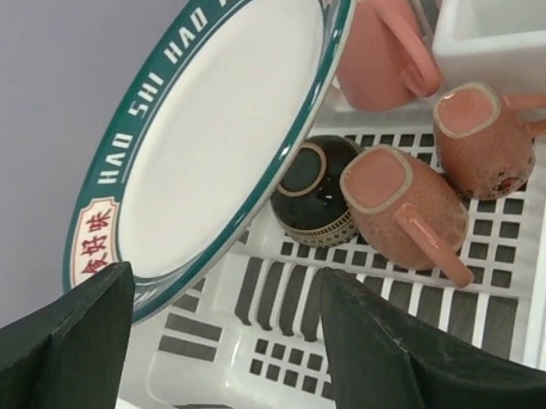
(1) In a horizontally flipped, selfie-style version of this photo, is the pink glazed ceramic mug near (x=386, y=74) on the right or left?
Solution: left
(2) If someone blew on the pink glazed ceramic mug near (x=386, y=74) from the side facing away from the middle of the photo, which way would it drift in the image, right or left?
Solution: left
